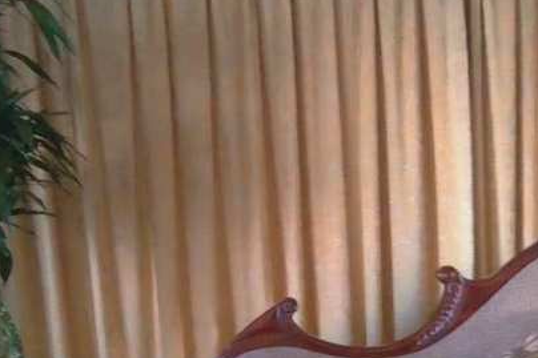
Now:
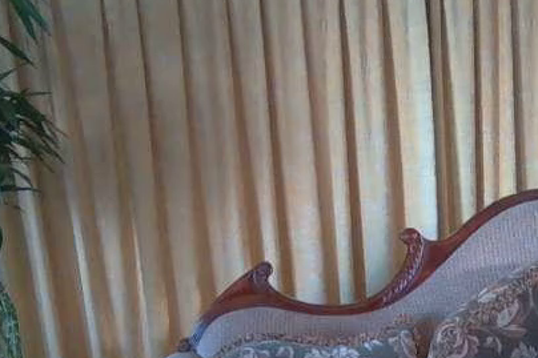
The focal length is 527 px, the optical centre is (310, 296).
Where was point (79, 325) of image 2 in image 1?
[89, 356]
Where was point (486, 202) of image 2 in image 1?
[528, 241]
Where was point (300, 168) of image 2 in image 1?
[329, 198]
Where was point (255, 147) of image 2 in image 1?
[282, 175]
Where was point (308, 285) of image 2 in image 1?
[334, 324]
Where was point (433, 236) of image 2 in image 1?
[471, 275]
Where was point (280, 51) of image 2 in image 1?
[312, 77]
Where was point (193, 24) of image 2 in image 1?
[223, 48]
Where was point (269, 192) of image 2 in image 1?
[295, 222]
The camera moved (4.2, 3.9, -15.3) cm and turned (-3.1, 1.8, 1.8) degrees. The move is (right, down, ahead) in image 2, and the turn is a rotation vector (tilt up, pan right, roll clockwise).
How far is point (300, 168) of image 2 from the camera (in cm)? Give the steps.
Same point in image 1: (329, 198)
Lens distortion: small
With the camera's turn undone = (329, 198) rotated by (3.1, -1.8, -1.8) degrees = (309, 168)
Disparity in x = 309 - 300 = 9 px, too small to triangulate
Depth by eye ≈ 242.4 cm
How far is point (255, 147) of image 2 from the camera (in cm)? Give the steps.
Same point in image 1: (282, 175)
Lens distortion: small
With the camera's turn undone = (282, 175) rotated by (3.1, -1.8, -1.8) degrees = (261, 145)
Disparity in x = 261 - 255 = 6 px, too small to triangulate
Depth by eye ≈ 240.5 cm
